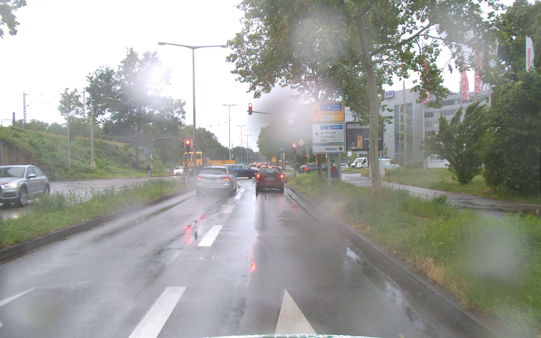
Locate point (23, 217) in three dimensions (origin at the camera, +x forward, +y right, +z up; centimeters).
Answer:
(961, -531, -103)

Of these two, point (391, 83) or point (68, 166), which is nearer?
point (391, 83)

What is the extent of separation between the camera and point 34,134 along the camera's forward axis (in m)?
61.7

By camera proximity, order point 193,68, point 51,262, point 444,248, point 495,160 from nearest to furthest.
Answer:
point 444,248
point 51,262
point 495,160
point 193,68

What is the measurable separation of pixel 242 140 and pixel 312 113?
175 inches

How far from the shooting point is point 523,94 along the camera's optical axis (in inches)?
663

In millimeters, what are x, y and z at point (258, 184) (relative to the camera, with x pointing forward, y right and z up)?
(26657, -942, -1048)

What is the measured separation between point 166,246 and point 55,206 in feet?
17.3

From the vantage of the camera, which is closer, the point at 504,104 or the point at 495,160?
the point at 504,104

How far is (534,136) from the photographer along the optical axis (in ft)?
55.6

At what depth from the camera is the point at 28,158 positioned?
167ft

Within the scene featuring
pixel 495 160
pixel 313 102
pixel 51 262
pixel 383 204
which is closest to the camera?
pixel 51 262

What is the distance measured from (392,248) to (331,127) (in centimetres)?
1965

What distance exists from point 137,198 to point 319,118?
13.7m

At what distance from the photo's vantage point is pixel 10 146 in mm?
49859

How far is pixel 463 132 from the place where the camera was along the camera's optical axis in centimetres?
2573

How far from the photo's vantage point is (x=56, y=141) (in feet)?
221

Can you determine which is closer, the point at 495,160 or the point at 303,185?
the point at 495,160

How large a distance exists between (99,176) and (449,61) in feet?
164

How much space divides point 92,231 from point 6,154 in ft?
153

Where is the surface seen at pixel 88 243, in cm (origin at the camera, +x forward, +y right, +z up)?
(1131, -463, -184)

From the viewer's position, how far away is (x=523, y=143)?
16998 millimetres

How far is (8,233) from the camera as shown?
24.6 feet
